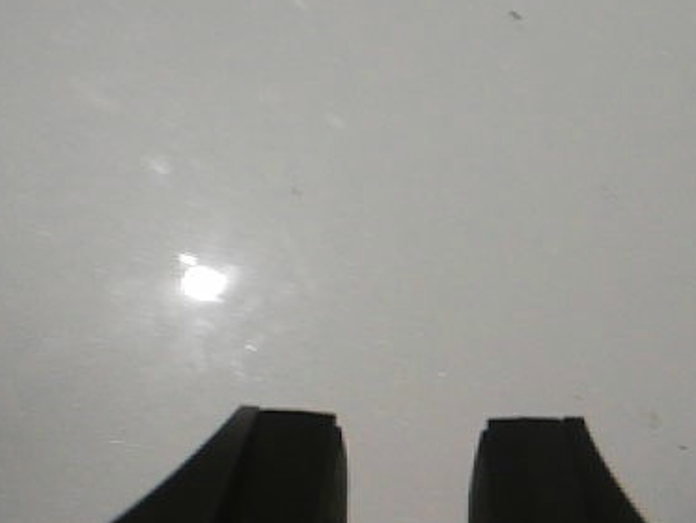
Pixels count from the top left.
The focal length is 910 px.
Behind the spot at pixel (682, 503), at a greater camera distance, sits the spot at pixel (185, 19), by 13.1 cm.
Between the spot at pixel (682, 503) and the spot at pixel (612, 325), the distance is 9.2 cm.
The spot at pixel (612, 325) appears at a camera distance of 45.9 cm.
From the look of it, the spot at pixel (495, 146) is 50.5 cm from the camera.
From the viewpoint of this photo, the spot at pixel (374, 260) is 48.3 cm away.
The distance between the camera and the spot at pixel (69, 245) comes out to 49.9 cm.
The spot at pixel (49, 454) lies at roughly 45.6 cm from the camera.
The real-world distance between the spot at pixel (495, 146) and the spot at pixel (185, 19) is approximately 19.9 cm.
